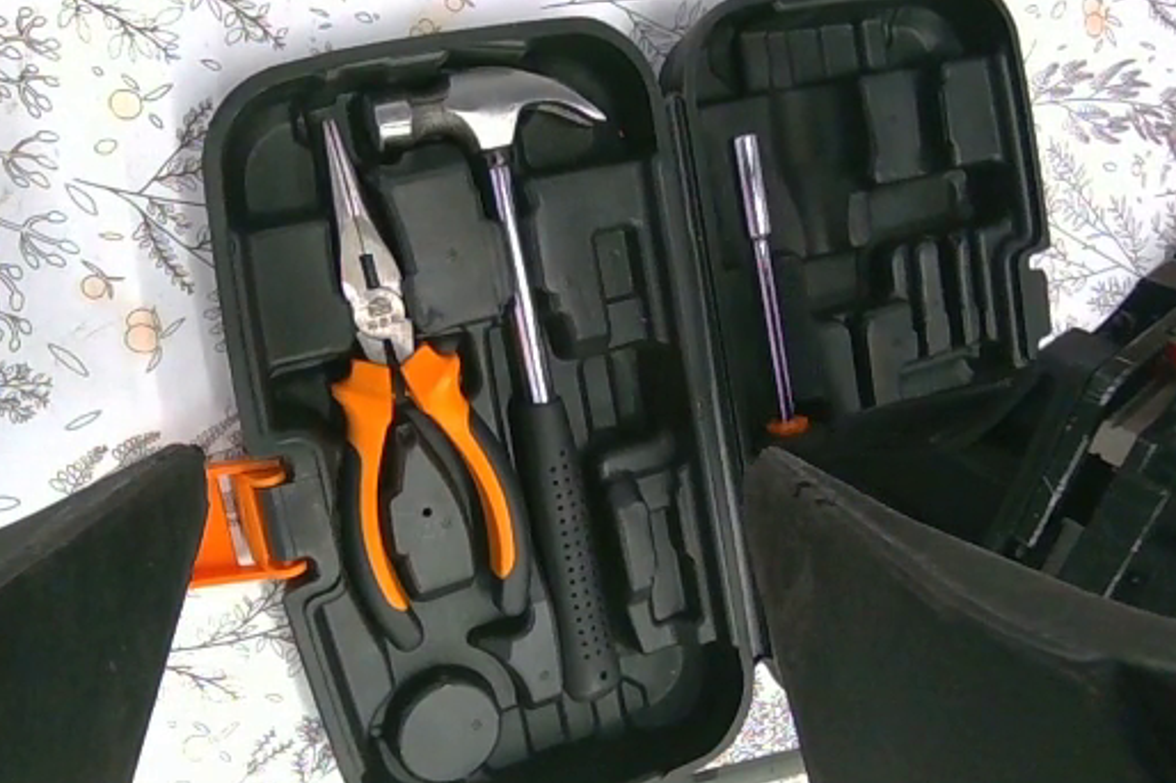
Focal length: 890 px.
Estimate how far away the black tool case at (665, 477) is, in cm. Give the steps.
Real size ≈ 24.9 cm
Opposite edges: (597, 22), (708, 756)
Apparent size = √((708 − 597)² + (756 − 22)²) = 742 px
Distance = focal length × real size / apparent size = 890 × 24.9 / 742 = 29.9 cm
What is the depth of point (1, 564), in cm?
9.3
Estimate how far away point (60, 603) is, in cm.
10.0
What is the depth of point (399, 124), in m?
0.26
